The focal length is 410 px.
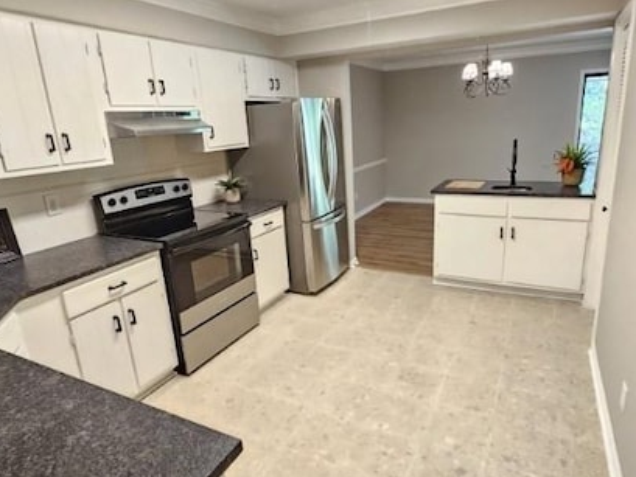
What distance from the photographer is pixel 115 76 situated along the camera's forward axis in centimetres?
247

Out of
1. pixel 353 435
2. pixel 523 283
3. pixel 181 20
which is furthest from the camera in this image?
pixel 523 283

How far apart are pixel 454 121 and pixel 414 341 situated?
4.71 meters

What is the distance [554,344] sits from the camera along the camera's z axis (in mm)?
2805

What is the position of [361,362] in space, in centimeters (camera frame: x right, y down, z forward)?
(30, 82, 277)

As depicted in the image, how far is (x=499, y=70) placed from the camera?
4089 millimetres

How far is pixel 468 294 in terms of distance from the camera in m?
3.66

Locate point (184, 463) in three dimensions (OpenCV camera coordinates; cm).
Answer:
(-28, 47, 91)

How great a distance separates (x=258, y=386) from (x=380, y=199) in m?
5.17

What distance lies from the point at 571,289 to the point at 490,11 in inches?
90.0

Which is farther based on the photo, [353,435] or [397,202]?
[397,202]

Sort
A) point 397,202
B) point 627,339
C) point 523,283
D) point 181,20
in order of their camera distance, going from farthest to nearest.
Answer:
point 397,202
point 523,283
point 181,20
point 627,339

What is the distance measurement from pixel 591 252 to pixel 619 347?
1.51 meters

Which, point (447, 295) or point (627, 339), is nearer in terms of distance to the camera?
point (627, 339)

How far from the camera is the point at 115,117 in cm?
256

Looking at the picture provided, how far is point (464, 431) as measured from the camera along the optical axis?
212 centimetres

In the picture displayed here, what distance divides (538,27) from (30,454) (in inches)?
138

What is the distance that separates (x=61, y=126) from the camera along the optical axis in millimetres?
2247

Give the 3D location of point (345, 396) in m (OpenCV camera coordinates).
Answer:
(0.17, 0.92, 2.45)

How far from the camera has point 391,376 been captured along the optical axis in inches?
102

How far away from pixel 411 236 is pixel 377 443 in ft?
11.9

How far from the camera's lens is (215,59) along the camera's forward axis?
309cm

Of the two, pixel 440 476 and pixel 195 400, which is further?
pixel 195 400
